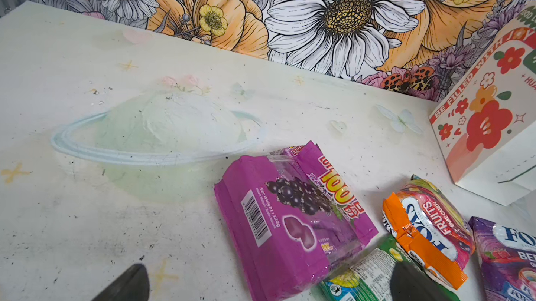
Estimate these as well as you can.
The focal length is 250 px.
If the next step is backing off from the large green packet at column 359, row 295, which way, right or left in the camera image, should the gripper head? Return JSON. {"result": "left"}
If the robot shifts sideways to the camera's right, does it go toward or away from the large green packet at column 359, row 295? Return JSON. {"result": "toward"}
